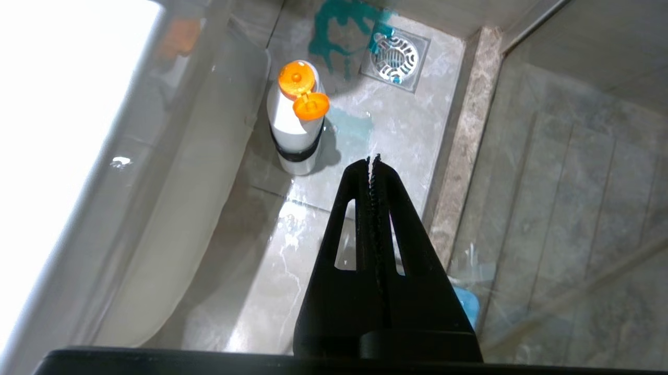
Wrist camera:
Jaw opening for the floor drain located at (395, 59) in inches? Answer: 4.0in
How far is it from the floor drain located at (395, 59) over to the cleaner bottle located at (294, 128) in inches? Answer: 13.7in
Which of the two, the floor drain located at (395, 59) or the cleaner bottle located at (294, 128), is further from the camera? Answer: The floor drain
What's the depth of the raised stone kerb located at (462, 141) in this frame in inches? Answer: 20.8in
